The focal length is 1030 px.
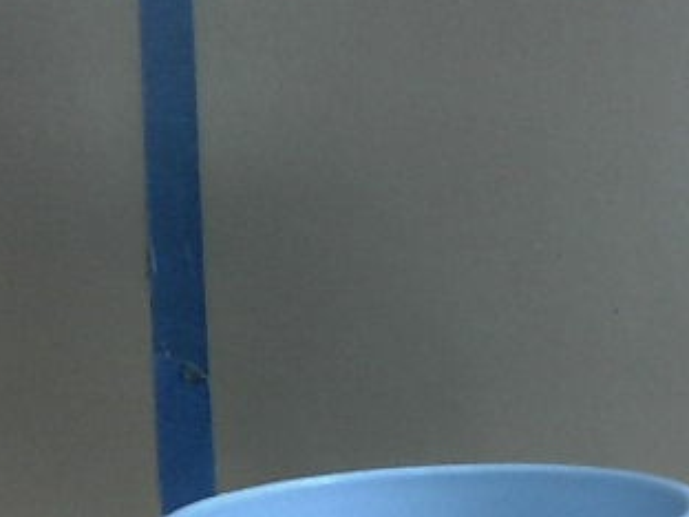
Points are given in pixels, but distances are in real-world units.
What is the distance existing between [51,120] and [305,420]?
0.234 ft

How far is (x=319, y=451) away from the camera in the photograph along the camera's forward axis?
18.6cm

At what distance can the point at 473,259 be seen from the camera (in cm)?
19.3

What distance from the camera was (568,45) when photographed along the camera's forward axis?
0.200 metres

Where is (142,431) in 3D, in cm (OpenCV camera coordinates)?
(-3.6, 3.1, 18.3)

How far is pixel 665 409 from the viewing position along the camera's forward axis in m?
0.193

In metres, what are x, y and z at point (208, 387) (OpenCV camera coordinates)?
(-0.025, 0.023, 0.185)

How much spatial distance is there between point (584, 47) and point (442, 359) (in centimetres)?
6.6

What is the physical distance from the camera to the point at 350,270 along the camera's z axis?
190 mm

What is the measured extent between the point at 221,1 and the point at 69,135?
3.8 centimetres

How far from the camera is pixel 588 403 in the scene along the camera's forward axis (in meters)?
0.192

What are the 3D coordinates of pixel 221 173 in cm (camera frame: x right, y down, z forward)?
(-2.3, -1.6, 19.1)

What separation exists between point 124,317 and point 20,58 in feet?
0.166

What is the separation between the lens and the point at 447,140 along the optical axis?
7.70 inches

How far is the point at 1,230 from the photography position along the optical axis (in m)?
0.185

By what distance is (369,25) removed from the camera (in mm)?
197

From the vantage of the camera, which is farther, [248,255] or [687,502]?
[248,255]

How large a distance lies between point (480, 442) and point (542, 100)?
0.218 ft

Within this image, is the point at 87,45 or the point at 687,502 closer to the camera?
the point at 687,502

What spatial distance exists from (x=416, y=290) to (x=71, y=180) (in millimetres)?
66
